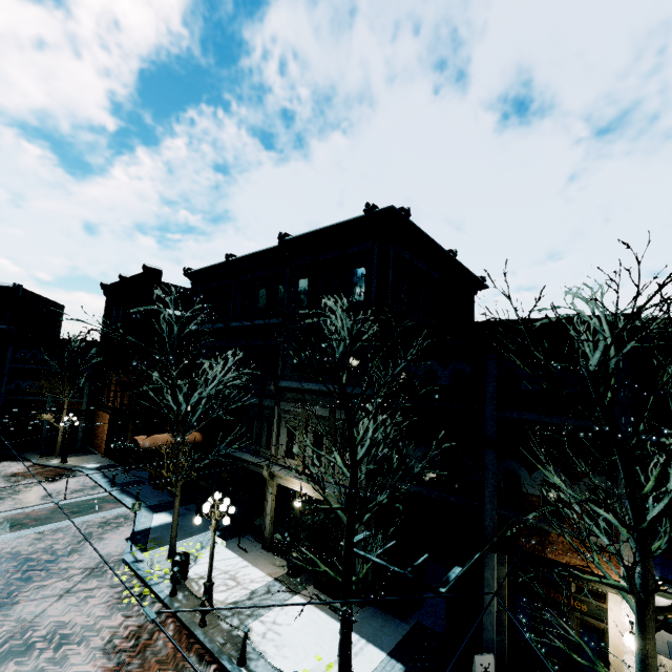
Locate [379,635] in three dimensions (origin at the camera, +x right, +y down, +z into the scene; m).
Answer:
(1.34, 9.24, 10.36)

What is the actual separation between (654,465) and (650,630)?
3740 mm

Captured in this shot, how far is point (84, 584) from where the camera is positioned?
39.7 ft

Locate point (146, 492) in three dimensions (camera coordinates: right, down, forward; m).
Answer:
(-11.65, 9.65, 20.66)

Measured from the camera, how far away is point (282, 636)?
10.1 meters

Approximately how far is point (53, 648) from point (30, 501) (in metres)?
13.1

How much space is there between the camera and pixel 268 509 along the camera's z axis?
15125 mm

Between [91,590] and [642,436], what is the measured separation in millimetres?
16540

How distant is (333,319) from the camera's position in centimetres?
952

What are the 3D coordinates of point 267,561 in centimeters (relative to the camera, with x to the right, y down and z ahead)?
(-288, 942, 1405)

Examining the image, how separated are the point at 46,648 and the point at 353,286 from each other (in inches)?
574

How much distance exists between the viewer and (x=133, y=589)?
12.0 meters

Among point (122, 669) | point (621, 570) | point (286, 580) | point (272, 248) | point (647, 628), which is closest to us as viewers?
point (647, 628)

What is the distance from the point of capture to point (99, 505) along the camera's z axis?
738 inches

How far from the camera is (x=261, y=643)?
9797 mm

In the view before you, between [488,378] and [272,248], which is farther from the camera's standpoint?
[272,248]

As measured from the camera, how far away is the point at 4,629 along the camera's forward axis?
9.88 metres

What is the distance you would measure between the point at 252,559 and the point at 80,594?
590 cm

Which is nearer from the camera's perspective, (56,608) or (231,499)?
(56,608)

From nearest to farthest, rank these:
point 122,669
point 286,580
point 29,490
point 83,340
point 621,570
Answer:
1. point 621,570
2. point 122,669
3. point 286,580
4. point 29,490
5. point 83,340

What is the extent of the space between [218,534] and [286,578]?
4.73m

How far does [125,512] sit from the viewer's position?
18047 mm
